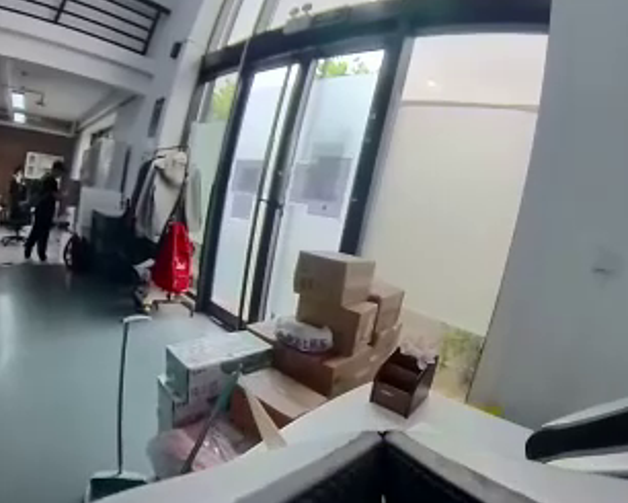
Operator: Not the pixel distance, the real one: how far is pixel (214, 261) from pixel (152, 467)? Roughly is fine.
Robot: about 2287 mm
Operator: Not the pixel distance, the real one: how far is pixel (518, 300) from pixel (341, 265)? Roughly is fine.
Robot: about 715 mm
Operator: Not the pixel distance, the real one: how far is pixel (417, 13) from pixel (171, 177)? Roughly is fine.
Robot: about 2256 mm
Operator: Which of pixel (548, 366) or pixel (214, 261) is the shorter distance from the camera?
Robot: pixel (548, 366)
Operator: Which is closer to the camera if you compare pixel (171, 177) and pixel (341, 265)?
Robot: pixel (341, 265)
Operator: In terms of depth, which comes first from the camera: pixel (152, 467) or pixel (518, 300)?
Robot: pixel (152, 467)
Operator: From the camera, how far is pixel (417, 13)? Roughly is fine.
Robot: about 1671 mm
